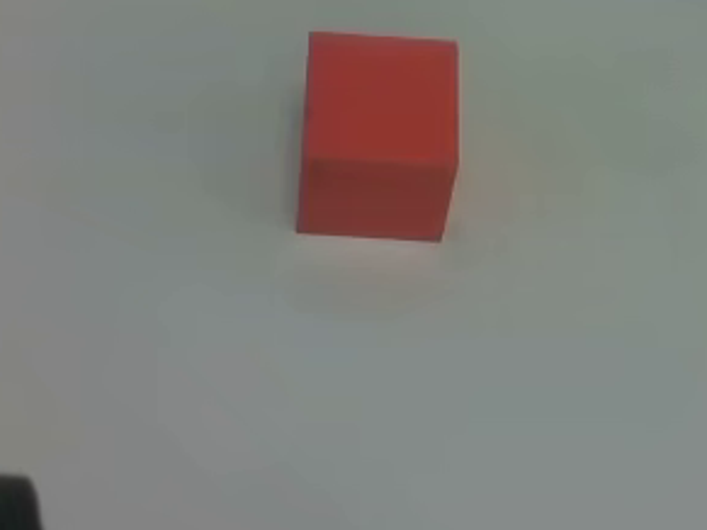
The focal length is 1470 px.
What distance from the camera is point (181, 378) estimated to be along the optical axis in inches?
14.95

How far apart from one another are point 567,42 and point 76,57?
0.476ft

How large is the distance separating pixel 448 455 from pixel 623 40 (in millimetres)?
149

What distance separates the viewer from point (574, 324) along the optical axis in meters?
0.394

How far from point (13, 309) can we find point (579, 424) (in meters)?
0.147

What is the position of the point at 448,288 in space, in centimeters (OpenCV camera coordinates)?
(2.5, 0.6, 39.7)

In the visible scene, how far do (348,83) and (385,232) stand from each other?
4.5cm

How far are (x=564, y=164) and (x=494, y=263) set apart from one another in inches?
1.60

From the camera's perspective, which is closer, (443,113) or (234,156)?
(443,113)

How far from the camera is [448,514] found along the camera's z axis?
366 mm

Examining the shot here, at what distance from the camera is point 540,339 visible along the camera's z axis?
1.284 feet

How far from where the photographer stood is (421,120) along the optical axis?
374 mm

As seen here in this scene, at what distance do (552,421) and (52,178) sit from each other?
0.149 m

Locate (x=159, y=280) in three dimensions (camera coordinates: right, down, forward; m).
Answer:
(-0.051, 0.004, 0.393)

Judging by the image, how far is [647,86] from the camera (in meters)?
0.437

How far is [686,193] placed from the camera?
0.418 meters

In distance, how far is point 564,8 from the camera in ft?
1.475

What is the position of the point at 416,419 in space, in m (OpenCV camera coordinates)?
(0.016, 0.039, 0.378)

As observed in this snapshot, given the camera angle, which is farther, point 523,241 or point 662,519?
point 523,241

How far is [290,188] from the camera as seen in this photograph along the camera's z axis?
0.410m

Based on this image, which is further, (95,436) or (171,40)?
(171,40)
